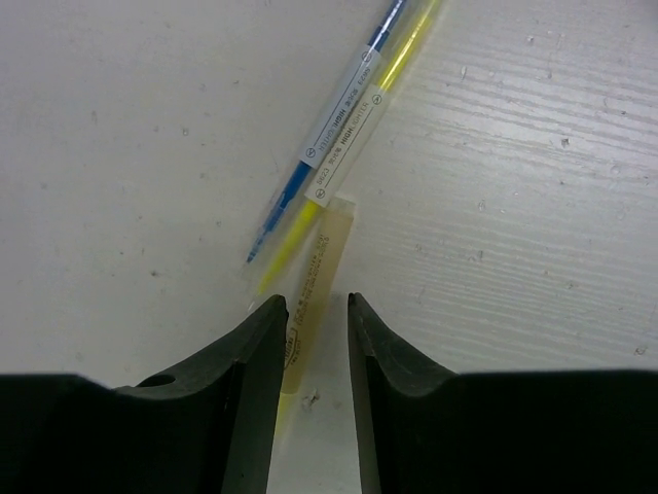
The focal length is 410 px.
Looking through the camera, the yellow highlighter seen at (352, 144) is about one hundred fifty-three millimetres away.
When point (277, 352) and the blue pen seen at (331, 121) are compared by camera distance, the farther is the blue pen seen at (331, 121).
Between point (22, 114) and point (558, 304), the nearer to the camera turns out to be point (558, 304).
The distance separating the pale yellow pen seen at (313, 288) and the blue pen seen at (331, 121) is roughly sixty-five millimetres.
